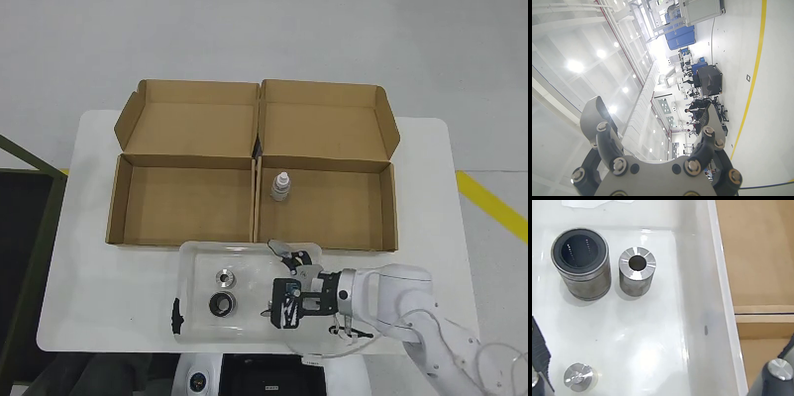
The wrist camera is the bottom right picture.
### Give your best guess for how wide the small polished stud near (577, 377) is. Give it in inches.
Probably around 1.3 inches.

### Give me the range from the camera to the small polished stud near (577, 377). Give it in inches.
Approximately 9.0 inches.

